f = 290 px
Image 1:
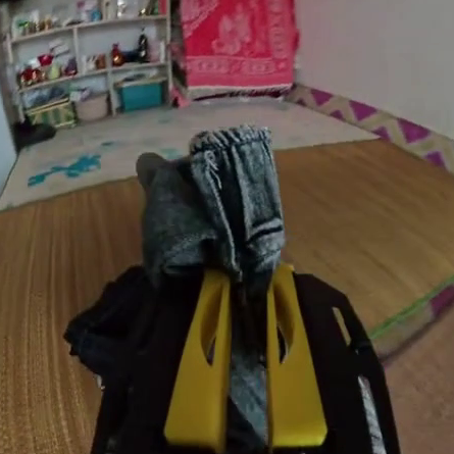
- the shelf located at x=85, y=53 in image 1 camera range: 2.38 m.
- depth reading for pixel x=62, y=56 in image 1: 2.33 m.
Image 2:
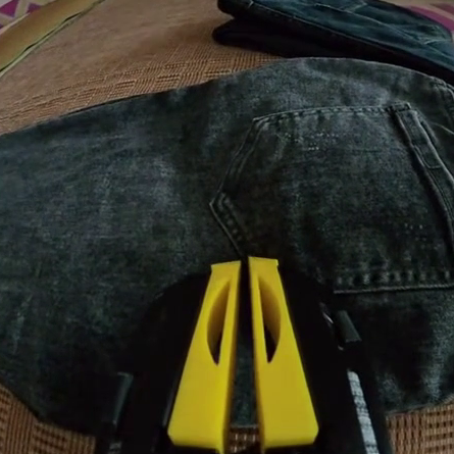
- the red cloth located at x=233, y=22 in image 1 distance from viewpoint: 2.41 m.
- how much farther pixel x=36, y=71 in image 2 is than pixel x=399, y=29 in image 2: 0.28 m.
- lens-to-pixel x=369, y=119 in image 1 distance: 2.21 m.
